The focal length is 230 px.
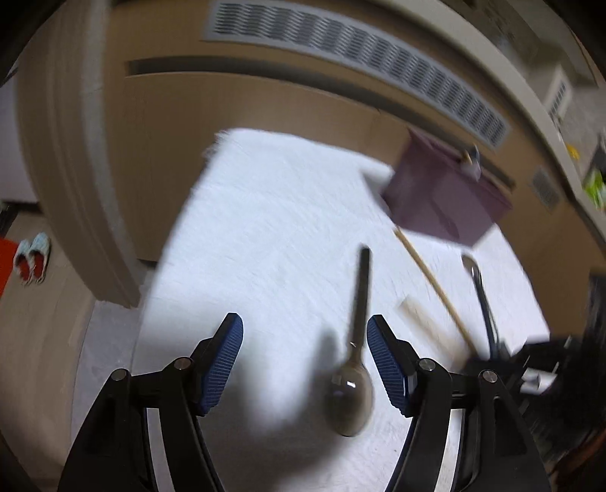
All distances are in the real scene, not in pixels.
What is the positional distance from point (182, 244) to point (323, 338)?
0.13m

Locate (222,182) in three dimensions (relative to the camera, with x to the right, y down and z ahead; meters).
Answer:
(-0.084, -0.077, 0.224)

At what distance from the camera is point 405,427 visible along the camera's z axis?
11.8 cm

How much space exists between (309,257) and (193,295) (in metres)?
0.10

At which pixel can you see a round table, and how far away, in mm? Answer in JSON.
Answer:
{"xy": [265, 252], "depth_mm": 183}

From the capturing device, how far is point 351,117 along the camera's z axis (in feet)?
1.07

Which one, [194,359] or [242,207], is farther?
[242,207]

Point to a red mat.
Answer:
[6,265]

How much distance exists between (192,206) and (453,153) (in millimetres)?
330

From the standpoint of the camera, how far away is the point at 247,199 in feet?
0.71

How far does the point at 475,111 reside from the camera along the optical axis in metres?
0.28

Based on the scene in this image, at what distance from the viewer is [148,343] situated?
11.1 centimetres

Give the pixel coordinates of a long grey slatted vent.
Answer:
(360, 57)

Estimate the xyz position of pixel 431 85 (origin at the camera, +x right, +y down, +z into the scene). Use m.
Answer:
(0.211, -0.283, 0.264)

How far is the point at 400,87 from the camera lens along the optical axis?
0.907ft

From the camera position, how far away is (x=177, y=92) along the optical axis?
0.26 metres

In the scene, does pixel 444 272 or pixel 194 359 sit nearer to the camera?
pixel 194 359

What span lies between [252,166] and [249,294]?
0.17 meters

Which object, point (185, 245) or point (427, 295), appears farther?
point (427, 295)

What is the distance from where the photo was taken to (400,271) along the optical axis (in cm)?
21.5
